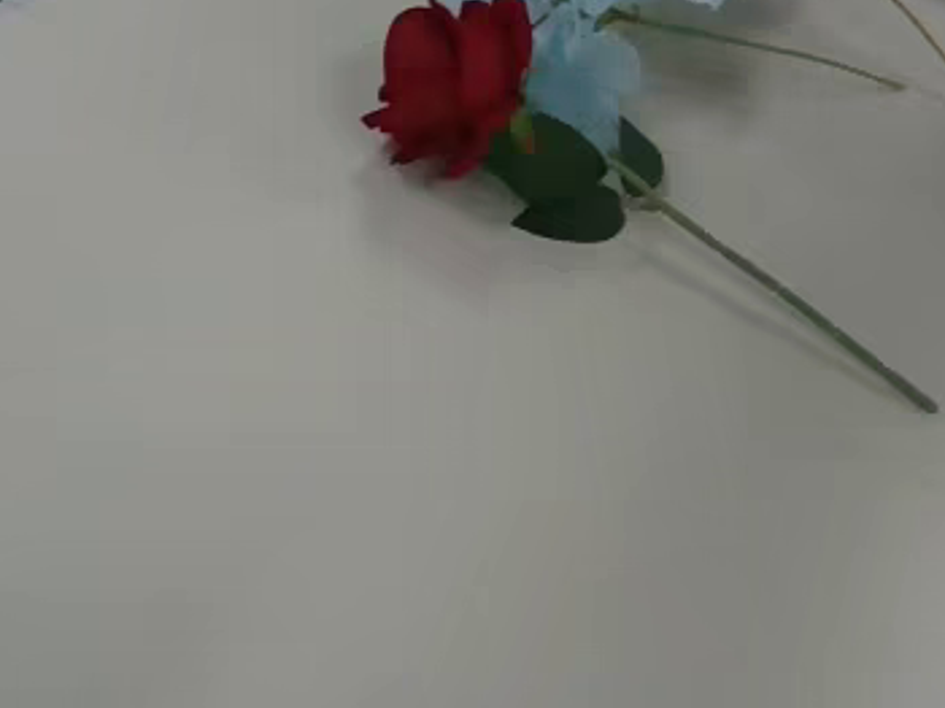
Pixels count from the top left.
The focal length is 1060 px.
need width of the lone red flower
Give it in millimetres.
I'd estimate 62 mm.
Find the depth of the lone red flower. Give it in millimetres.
Its depth is about 465 mm.
